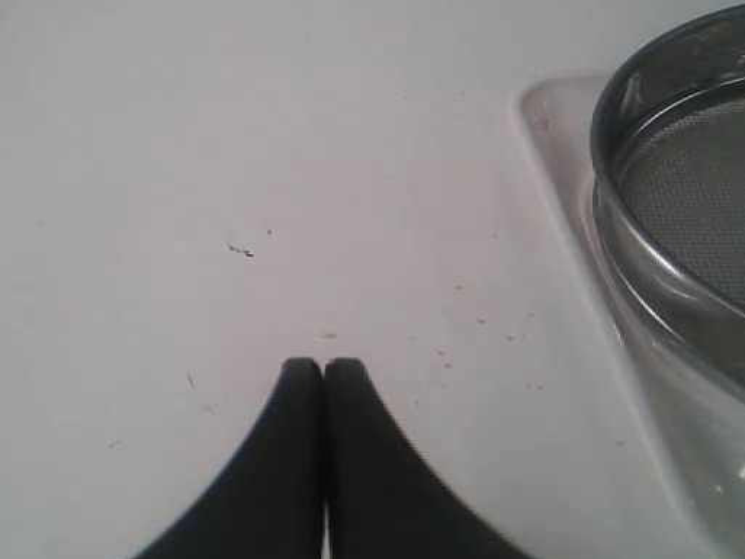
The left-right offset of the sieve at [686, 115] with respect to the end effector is 17 centimetres to the right.
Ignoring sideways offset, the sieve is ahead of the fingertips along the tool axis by 23 centimetres.
